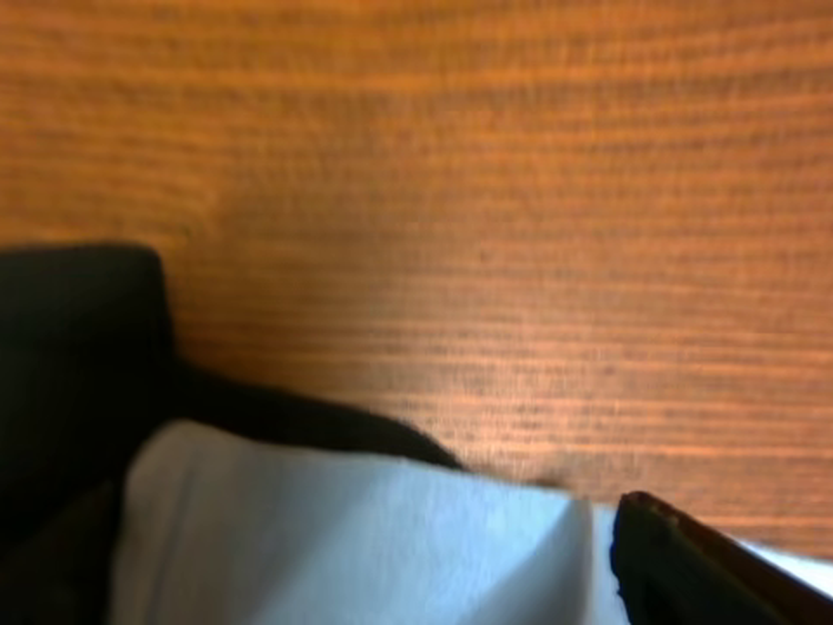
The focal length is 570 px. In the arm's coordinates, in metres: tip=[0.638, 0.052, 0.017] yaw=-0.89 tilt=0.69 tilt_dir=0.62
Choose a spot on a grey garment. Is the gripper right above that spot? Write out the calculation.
Grey garment: at (278, 535)
Going straight down, the gripper lands at: (361, 504)
Gap right in the picture ≈ -0.016 m
Gap up in the picture ≈ -0.007 m
Picture right, in the arm's axes = (cos(yaw), sin(yaw)) = (cos(-0.89), sin(-0.89)) = (0.629, -0.777)
Picture up, in the arm's axes = (-sin(yaw), cos(yaw)) = (0.777, 0.629)
Move = gap right · picture right + gap up · picture up = -0.016 · (0.629, -0.777) + (-0.007) · (0.777, 0.629) = (-0.016, 0.008) m
Target = tip + move = (0.638, 0.052) + (-0.016, 0.008) = (0.622, 0.060) m
Distance to move = √((-0.016)² + 0.008²) = 0.018 m
Lined up (within 0.02 m)? 0.018 < 0.02, so yes
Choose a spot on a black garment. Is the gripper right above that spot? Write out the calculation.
Black garment: at (0, 379)
Going straight down, the gripper lands at: (361, 504)
Gap right in the picture ≈ -0.068 m
Gap up in the picture ≈ 0.022 m
Picture right, in the arm's axes = (cos(yaw), sin(yaw)) = (cos(-0.89), sin(-0.89)) = (0.629, -0.777)
Picture up, in the arm's axes = (-sin(yaw), cos(yaw)) = (0.777, 0.629)
Move = gap right · picture right + gap up · picture up = -0.068 · (0.629, -0.777) + 0.022 · (0.777, 0.629) = (-0.026, 0.067) m
Target = tip + move = (0.638, 0.052) + (-0.026, 0.067) = (0.612, 0.119) m
Distance to move = √((-0.026)² + 0.067²) = 0.072 m
Lined up (within 0.02 m)? 0.072 ≥ 0.02, so no
